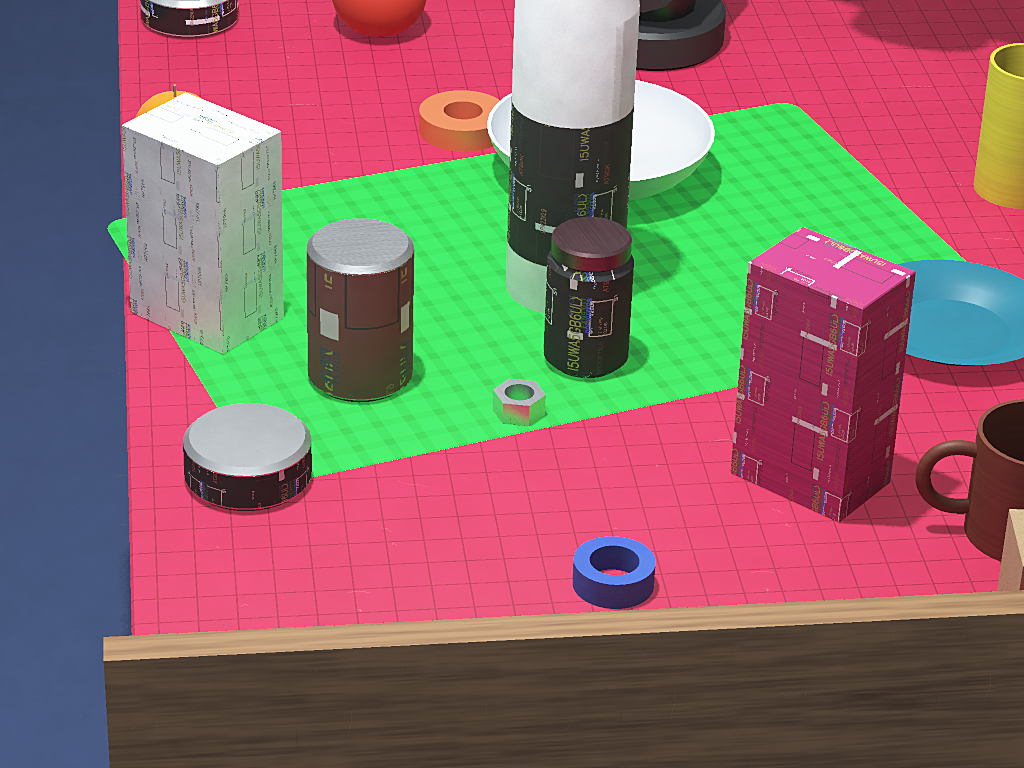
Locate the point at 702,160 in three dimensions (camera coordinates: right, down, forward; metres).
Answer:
(0.149, -0.174, 2.276)

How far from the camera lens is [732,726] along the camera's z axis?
155.2 cm

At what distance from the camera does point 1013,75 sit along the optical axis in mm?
2247

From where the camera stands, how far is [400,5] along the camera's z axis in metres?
2.484

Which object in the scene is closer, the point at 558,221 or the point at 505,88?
the point at 558,221

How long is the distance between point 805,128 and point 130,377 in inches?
25.67

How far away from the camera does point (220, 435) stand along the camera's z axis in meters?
1.934

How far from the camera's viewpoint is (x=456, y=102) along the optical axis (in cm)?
238.6

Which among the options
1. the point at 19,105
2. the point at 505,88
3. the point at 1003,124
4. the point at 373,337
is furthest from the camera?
the point at 19,105

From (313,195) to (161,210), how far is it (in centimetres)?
24.6

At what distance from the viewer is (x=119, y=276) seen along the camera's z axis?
3913mm

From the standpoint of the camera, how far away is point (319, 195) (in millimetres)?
2285

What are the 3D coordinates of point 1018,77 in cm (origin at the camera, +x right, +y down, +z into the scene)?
(39.0, -23.6, 224.5)

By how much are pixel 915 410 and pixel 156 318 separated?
0.549 metres

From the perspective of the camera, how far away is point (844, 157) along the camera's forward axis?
236.4 centimetres

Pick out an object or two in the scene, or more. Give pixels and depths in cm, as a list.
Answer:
- box (204, 221): 203.5 cm

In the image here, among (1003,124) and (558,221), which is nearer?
(558,221)

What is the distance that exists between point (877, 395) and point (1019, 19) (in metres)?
0.793
